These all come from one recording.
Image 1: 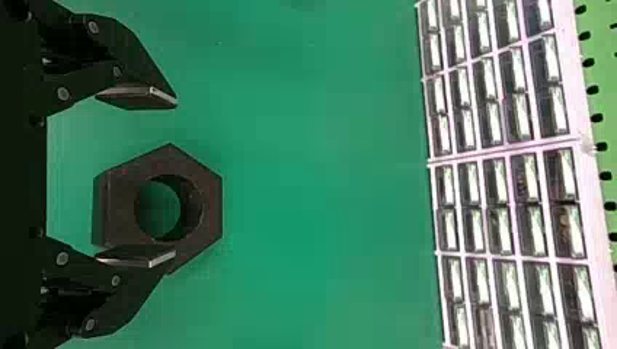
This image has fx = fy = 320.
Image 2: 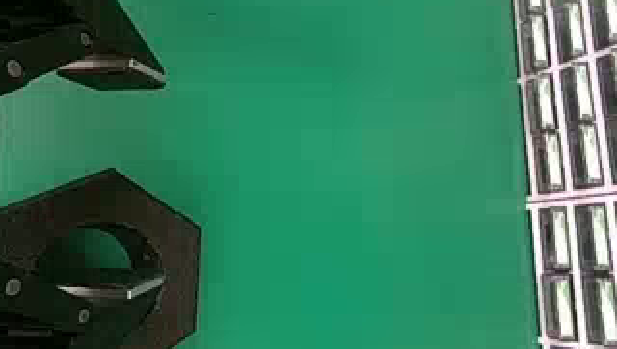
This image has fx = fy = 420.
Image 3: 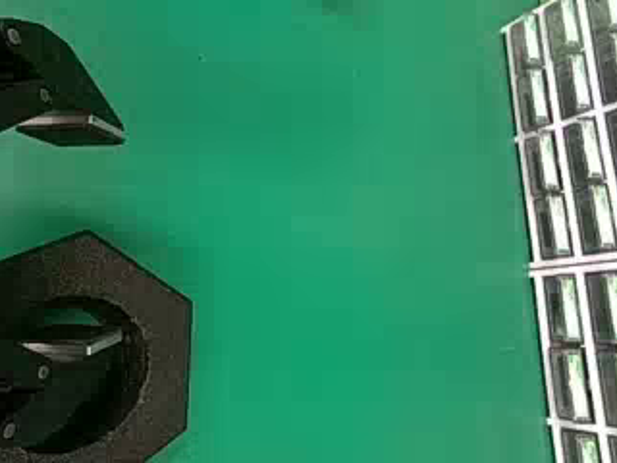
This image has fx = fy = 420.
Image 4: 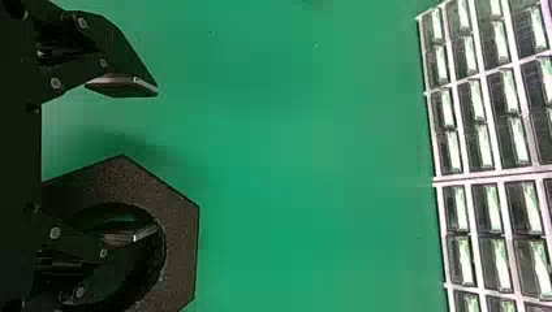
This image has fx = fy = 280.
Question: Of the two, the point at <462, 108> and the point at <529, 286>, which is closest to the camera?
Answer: the point at <529, 286>

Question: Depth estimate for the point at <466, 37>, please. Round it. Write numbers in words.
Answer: forty-five centimetres

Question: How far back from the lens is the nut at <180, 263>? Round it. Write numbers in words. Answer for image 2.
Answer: twenty centimetres

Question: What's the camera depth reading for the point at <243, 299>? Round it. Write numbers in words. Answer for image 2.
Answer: twenty-seven centimetres

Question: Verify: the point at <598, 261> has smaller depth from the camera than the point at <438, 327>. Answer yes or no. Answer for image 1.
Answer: yes

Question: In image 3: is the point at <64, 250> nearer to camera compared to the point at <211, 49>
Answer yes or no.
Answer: yes

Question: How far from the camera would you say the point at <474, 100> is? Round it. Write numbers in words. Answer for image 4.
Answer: forty-two centimetres

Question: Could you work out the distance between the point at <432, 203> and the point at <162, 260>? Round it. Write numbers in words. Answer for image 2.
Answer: twenty-seven centimetres

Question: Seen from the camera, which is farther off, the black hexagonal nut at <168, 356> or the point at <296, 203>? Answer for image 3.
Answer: the point at <296, 203>

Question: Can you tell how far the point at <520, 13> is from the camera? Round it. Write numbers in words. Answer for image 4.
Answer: forty centimetres

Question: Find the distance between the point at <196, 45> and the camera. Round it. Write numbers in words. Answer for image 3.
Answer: twenty-five centimetres

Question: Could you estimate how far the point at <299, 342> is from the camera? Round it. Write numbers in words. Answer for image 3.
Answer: twenty-six centimetres

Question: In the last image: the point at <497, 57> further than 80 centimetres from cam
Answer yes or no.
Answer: no

